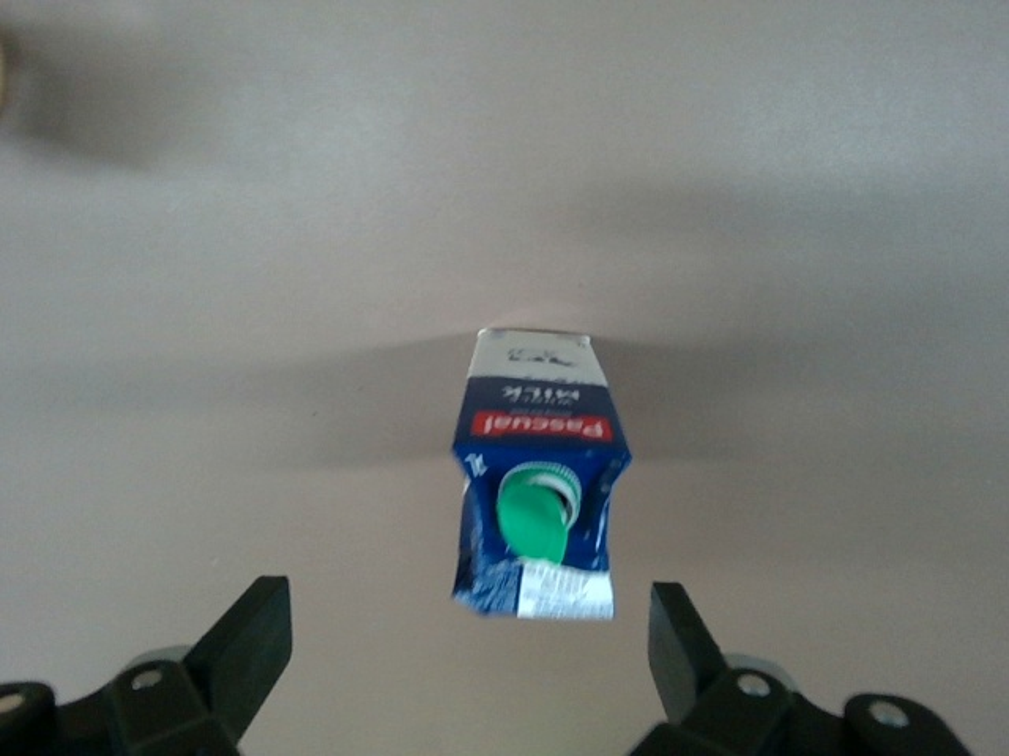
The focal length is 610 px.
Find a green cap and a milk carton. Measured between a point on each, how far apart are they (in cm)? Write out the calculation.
Green cap: pixel (541, 492), depth: about 22.6 cm
Milk carton: pixel (541, 449), depth: about 23.5 cm
Offset in the image plane: about 1.5 cm
Depth offset = 23.5 - 22.6 = 0.9 cm
Straight-line distance = sqrt(offset in the image plane^2 + depth offset^2) = sqrt(1.5^2 + 0.9^2) = 1.7 cm
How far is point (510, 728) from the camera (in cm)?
52.6
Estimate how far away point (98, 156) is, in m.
0.38
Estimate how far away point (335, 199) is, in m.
0.39
